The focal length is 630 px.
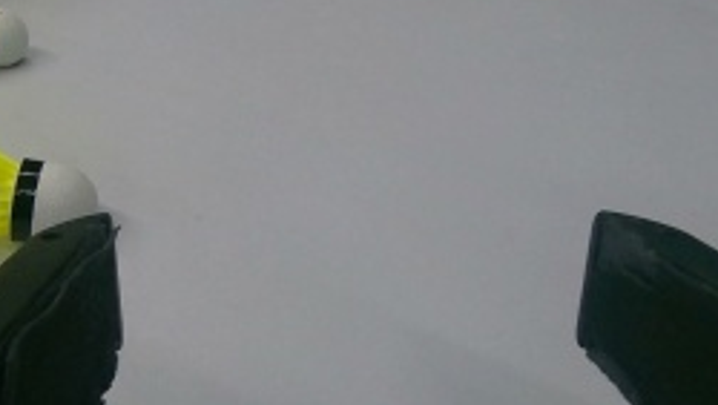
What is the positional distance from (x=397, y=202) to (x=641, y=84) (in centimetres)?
14.9

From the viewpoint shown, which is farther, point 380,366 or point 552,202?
point 552,202

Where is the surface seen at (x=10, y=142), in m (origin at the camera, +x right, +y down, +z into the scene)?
(-0.138, -0.024, 0.234)

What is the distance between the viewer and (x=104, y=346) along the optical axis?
8.3 centimetres

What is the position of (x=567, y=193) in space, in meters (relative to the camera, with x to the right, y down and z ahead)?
(0.073, -0.003, 0.230)

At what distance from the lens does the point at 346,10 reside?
1.148 ft

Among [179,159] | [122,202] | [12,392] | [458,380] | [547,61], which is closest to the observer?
[12,392]

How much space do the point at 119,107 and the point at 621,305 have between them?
22.4 centimetres

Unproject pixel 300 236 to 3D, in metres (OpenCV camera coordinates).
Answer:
(-0.020, 0.011, 0.203)

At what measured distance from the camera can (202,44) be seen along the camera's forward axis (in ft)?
1.017

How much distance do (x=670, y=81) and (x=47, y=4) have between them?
1.076 feet

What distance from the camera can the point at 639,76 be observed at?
305 mm

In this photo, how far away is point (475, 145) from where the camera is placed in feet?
0.827

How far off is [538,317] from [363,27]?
0.659ft

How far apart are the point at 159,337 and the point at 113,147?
9.9 cm

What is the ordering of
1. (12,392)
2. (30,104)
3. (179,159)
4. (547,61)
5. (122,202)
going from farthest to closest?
1. (547,61)
2. (30,104)
3. (179,159)
4. (122,202)
5. (12,392)

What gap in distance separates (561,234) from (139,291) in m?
0.136

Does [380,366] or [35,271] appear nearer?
[35,271]

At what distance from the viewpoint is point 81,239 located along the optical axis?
8.1 cm

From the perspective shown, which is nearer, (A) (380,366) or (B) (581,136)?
(A) (380,366)

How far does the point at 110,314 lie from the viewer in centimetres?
8.5

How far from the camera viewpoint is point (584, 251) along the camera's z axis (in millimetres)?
207

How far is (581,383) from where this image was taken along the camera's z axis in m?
0.167
